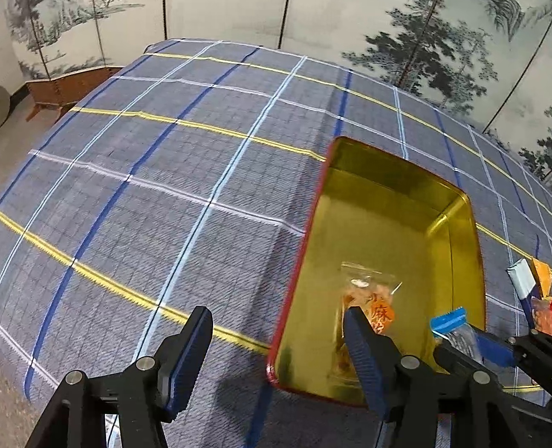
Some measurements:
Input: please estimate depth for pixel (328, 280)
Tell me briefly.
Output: Maybe 22.0 cm.
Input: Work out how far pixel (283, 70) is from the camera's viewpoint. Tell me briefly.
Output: Estimated at 43.1 cm.
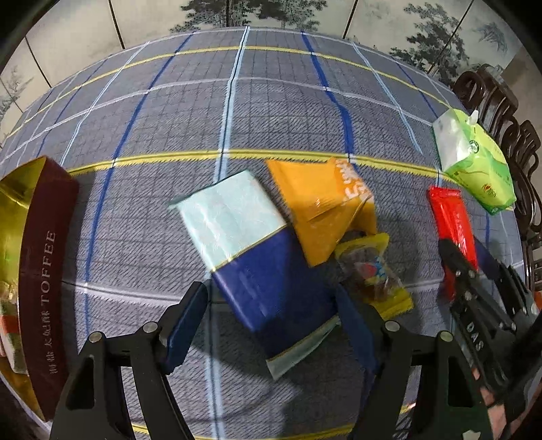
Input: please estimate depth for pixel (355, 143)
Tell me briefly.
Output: Maybe 16.4 cm.
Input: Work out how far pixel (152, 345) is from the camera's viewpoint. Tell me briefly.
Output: Estimated at 6.2 cm.
